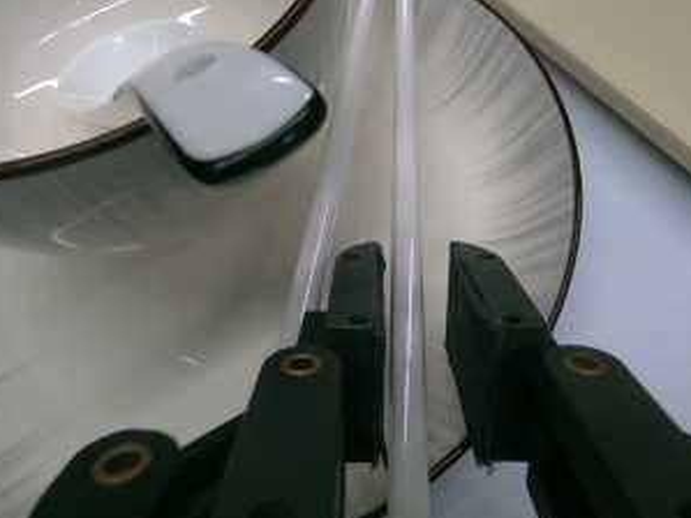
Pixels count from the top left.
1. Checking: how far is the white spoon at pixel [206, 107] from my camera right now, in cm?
approximately 5.8 cm
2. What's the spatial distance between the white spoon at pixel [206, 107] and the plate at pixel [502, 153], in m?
approximately 0.097 m
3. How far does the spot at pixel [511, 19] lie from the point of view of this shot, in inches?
approximately 6.7 in
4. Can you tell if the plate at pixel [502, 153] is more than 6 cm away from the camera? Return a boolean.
true
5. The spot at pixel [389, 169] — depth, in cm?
approximately 14.7 cm
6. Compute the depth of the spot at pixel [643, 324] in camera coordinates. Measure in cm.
approximately 12.6 cm
